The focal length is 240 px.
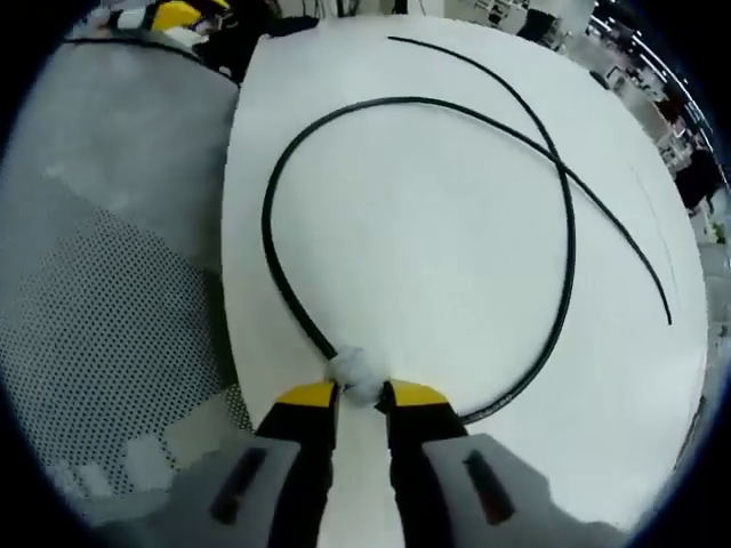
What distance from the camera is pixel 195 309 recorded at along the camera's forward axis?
0.14m

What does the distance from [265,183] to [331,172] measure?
5.0cm

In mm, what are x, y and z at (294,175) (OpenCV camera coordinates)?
(-52, -74, 159)

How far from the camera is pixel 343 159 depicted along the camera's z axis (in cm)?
16.1

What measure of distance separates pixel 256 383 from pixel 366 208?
129 millimetres

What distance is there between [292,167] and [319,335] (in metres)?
0.12

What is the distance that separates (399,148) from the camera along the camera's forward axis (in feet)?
0.53

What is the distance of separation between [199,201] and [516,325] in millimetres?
260

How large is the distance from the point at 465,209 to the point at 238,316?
163 mm

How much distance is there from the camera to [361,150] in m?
0.16

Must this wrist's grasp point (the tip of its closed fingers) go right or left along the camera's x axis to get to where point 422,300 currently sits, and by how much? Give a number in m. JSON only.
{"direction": "right", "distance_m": 0.028}

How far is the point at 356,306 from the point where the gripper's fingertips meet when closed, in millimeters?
47

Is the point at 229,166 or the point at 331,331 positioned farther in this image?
the point at 229,166

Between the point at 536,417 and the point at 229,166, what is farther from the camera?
the point at 229,166

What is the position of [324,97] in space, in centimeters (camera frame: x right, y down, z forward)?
(-3.9, -17.3, 18.3)

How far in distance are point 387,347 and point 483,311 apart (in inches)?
2.41

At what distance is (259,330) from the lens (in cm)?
13.3

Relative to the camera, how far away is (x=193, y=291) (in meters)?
0.14

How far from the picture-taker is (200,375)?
0.396 feet

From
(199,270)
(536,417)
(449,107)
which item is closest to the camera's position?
(536,417)

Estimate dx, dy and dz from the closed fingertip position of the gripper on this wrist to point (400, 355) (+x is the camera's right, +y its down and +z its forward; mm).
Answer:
(15, -19, 2)

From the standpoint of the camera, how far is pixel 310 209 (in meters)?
0.15

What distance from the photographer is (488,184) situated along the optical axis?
0.503 ft

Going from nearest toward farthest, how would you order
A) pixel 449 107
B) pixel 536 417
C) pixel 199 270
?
pixel 536 417 → pixel 199 270 → pixel 449 107

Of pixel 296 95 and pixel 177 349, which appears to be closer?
pixel 177 349

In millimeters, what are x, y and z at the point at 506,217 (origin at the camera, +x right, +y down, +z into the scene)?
(99, -42, 146)

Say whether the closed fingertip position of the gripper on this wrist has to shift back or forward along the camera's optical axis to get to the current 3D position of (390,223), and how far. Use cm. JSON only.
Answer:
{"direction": "forward", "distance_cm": 2.1}
